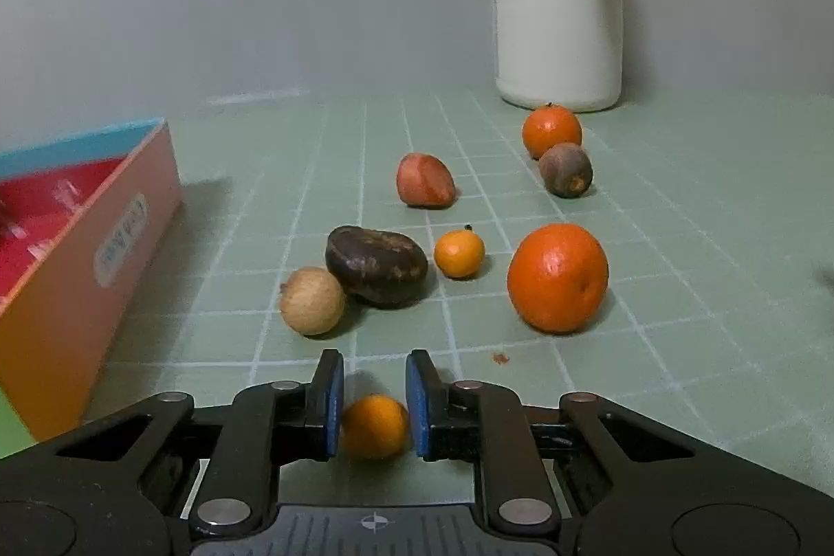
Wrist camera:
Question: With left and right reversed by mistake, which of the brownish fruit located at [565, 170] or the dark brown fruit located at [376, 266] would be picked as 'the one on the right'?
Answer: The dark brown fruit.

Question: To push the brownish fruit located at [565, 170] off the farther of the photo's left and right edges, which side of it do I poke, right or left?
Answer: Right.

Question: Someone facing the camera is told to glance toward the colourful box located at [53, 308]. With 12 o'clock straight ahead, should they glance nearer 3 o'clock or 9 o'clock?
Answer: 3 o'clock.

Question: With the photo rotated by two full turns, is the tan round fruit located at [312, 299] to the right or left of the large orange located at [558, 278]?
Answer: Left.

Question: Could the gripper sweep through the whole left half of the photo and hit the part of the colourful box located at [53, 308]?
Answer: Yes.

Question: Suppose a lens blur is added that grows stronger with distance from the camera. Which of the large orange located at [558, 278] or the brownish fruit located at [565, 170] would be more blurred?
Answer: The brownish fruit.

